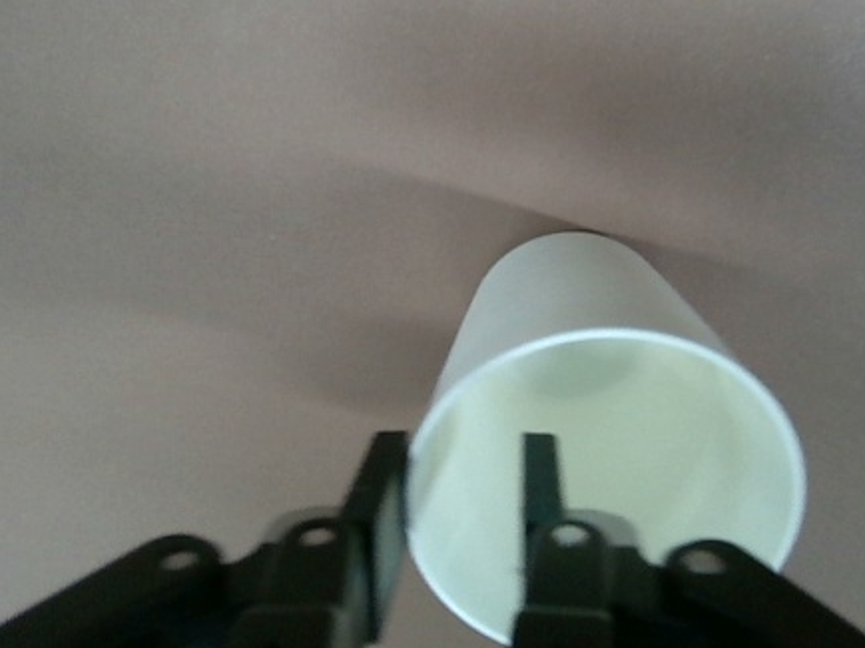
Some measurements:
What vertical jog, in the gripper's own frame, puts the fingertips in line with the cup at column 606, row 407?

0.3 centimeters up

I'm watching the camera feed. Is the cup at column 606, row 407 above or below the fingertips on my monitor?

above

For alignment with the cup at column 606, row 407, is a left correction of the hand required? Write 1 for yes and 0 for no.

0

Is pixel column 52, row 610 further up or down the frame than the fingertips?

down

